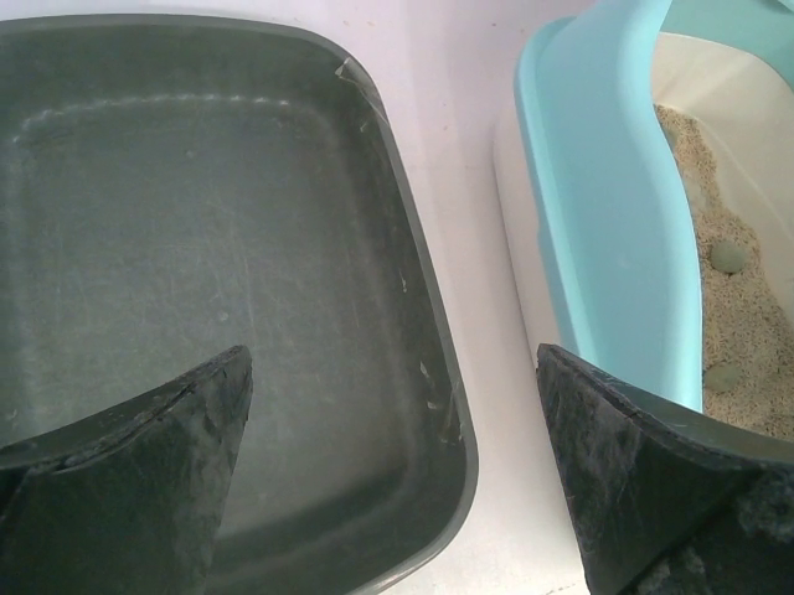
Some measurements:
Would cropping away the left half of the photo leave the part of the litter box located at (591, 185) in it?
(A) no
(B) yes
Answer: (B)
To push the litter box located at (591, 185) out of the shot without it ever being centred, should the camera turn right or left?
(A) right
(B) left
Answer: (B)
